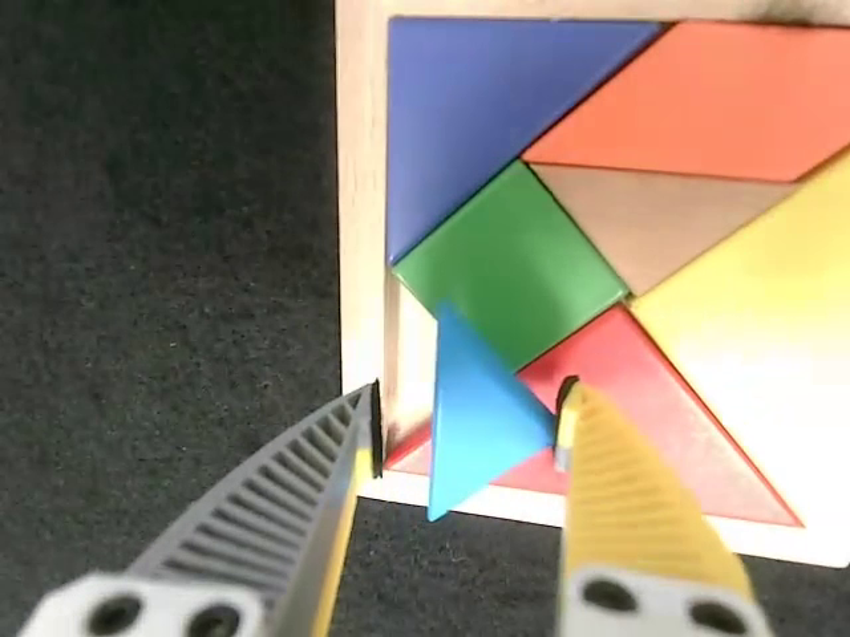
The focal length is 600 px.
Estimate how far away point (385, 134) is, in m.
0.124
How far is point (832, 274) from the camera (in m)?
0.120
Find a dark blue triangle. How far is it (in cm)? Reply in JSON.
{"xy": [493, 121], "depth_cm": 11.8}
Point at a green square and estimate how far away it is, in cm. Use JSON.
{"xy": [513, 271], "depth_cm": 13.0}
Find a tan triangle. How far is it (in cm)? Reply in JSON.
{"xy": [663, 226], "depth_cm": 12.2}
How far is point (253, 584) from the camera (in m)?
0.077
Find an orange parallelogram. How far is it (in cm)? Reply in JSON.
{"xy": [717, 101], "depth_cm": 11.2}
